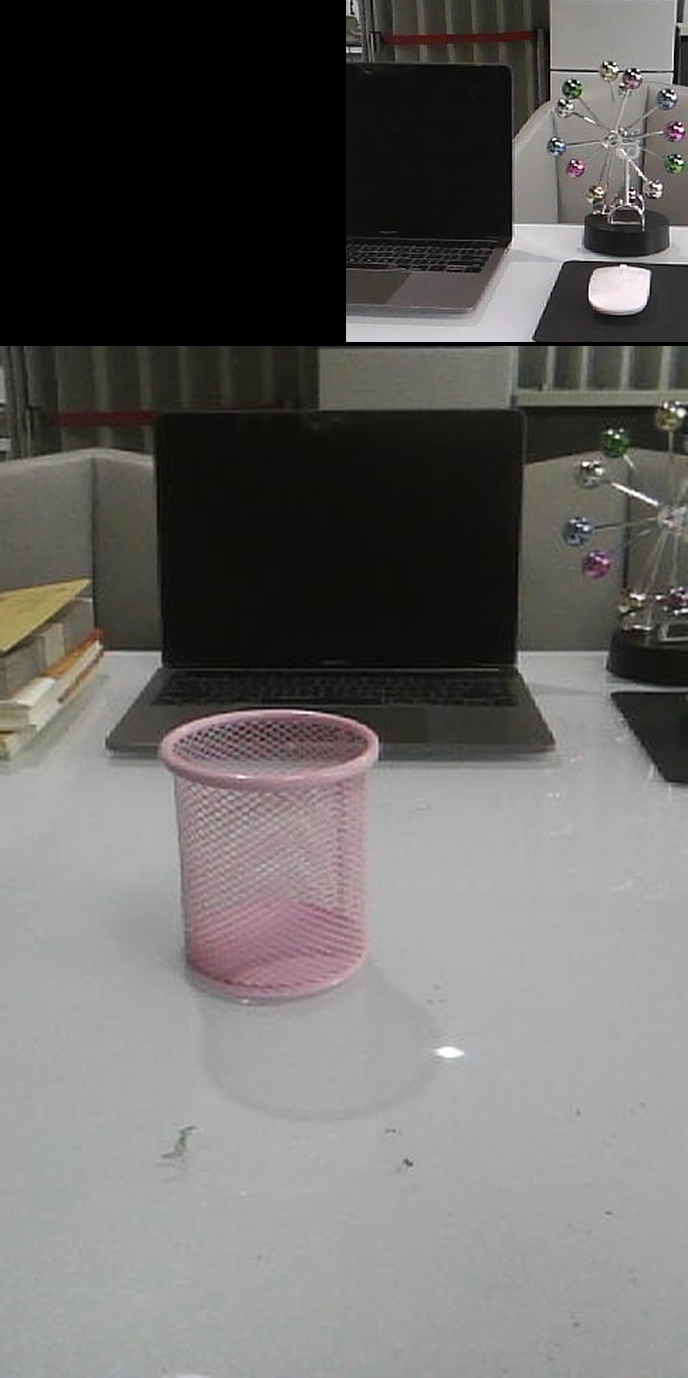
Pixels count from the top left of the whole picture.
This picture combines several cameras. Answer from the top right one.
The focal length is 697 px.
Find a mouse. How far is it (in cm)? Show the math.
Position in the image: (620, 290)
Edge pixels: (587, 290), (649, 290)
Size in the image = 649 − 587 = 62 px
Real size ≈ 5.7 cm
Depth = focal length × real size ÷ size in the image = 697 × 5.7 ÷ 62 = 64.1 cm
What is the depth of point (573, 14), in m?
3.292
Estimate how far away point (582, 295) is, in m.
0.697
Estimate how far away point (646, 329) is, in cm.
62.4
